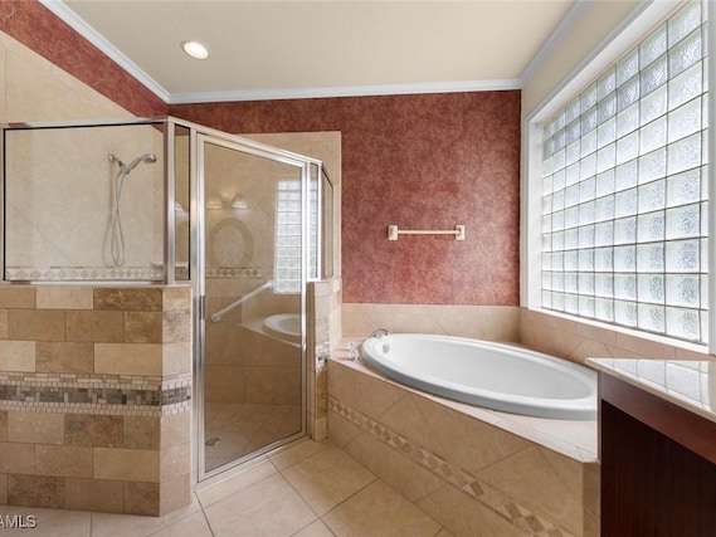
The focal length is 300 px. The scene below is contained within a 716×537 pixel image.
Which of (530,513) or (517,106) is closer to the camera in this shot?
(530,513)

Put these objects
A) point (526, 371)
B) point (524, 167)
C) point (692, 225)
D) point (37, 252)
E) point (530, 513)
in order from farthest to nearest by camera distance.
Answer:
point (524, 167), point (526, 371), point (37, 252), point (692, 225), point (530, 513)

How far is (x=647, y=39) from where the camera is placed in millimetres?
1345

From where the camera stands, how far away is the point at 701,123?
112 cm

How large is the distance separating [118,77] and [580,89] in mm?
2822

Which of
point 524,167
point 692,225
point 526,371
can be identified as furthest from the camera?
point 524,167

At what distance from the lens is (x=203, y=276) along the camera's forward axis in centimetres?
141

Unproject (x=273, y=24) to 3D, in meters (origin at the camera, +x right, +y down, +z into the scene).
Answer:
(-0.46, -1.34, 1.65)

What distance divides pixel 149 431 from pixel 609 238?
2.34 metres

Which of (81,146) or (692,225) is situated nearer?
(692,225)

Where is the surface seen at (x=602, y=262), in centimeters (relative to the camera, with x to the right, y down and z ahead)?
(128, -3, 160)

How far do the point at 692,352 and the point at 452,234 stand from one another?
4.55 ft

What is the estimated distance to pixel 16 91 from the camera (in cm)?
136

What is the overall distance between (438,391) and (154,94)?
2.75 metres

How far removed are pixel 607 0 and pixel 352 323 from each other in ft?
7.29

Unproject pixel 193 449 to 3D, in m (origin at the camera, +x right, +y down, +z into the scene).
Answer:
(-0.76, 0.83, 1.37)

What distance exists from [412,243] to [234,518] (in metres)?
1.85

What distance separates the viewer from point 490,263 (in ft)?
7.34

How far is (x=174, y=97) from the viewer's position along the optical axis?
92.2 inches

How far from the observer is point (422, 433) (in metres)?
1.28

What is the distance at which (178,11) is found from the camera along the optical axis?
5.13ft

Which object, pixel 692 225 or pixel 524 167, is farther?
pixel 524 167

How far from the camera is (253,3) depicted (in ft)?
4.97
